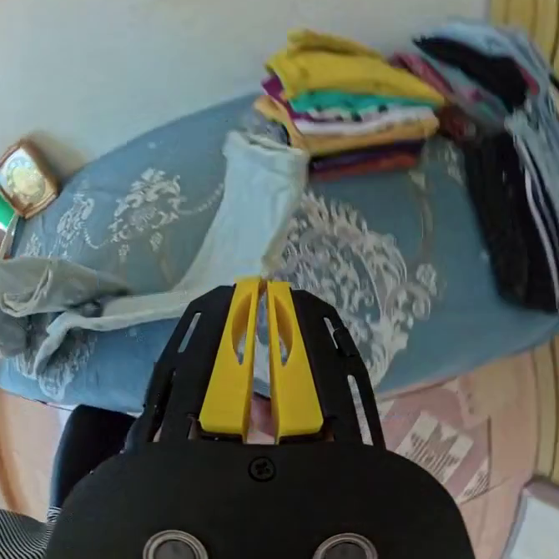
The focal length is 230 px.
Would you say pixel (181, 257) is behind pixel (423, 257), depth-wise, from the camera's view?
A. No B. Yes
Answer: B
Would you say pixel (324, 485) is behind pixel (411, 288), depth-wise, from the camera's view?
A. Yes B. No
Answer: B
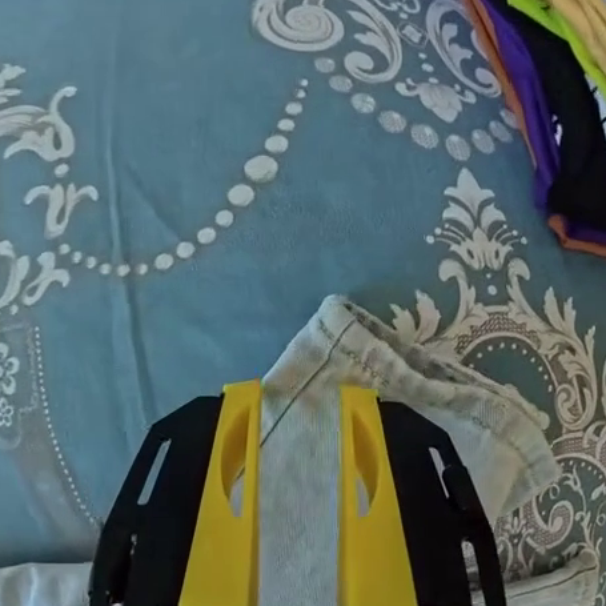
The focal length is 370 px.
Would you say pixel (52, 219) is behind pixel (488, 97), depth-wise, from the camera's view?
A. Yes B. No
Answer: B
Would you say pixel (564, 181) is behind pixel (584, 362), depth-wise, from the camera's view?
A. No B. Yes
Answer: A
